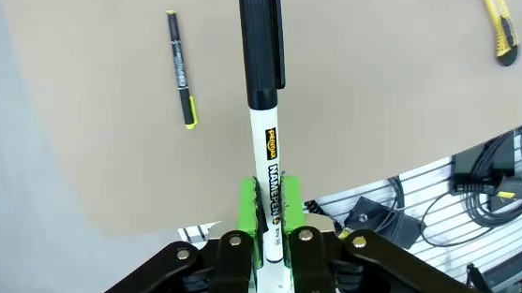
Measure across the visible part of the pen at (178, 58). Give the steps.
Actual size: about 13.8 cm
Edges: (169, 11), (192, 128)
Size in the image = sqrt((192 - 169)^2 + (128 - 11)^2) = 119 px
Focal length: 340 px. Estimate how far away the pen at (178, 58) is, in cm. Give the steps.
Distance from the camera = focal length * actual size / size in the image = 340 * 13.8 / 119 = 39.4 cm
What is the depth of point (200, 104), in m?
0.389
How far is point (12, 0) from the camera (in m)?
0.376
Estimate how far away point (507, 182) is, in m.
0.477
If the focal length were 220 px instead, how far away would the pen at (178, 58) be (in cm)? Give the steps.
Distance from the camera = focal length * actual size / size in the image = 220 * 13.8 / 119 = 25.5 cm
